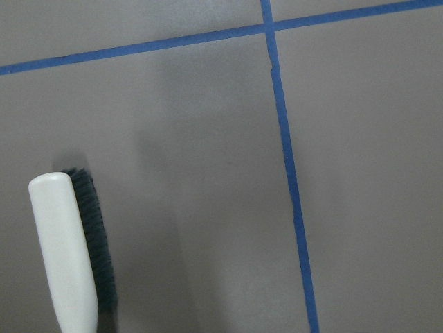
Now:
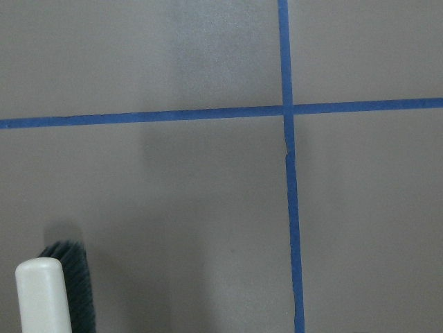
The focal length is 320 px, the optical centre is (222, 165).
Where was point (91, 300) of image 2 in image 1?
[101, 223]
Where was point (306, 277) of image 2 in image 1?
[301, 181]
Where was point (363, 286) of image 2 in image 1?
[356, 184]
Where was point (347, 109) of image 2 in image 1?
[324, 20]
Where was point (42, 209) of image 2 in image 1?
[49, 143]
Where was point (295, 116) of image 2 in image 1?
[276, 32]
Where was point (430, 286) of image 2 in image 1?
[421, 177]
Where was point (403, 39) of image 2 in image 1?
out of view
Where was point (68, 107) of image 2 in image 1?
[64, 47]
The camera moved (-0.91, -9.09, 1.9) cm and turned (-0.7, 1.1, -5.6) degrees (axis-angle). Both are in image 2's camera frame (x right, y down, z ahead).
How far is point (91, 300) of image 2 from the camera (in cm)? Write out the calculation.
In image 1: (101, 223)
Lens distortion: small
With the camera's turn undone = (101, 223) rotated by (0.7, -1.1, 5.6) degrees = (89, 207)
Shift in y = 207 − 300 = -93 px
Pixels from centre = 207 − 165 = 42 px
Depth = (focal length × move down − pixels from centre × move ahead) / shift = (320 × (-9.09) − 42 × 1.9) / (-93) = (-2908.8 − 79.8) / (-93) = -2988.6 / (-93) = 32.1 cm
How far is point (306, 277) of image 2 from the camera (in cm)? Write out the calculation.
In image 1: (301, 181)
Lens distortion: small
With the camera's turn undone = (301, 181) rotated by (0.7, -1.1, 5.6) degrees = (293, 184)
Shift in y = 184 − 277 = -93 px
Pixels from centre = 184 − 165 = 19 px
Depth = (focal length × move down − pixels from centre × move ahead) / shift = (320 × (-9.09) − 19 × 1.9) / (-93) = (-2908.8 − 36.1) / (-93) = -2944.9 / (-93) = 31.7 cm
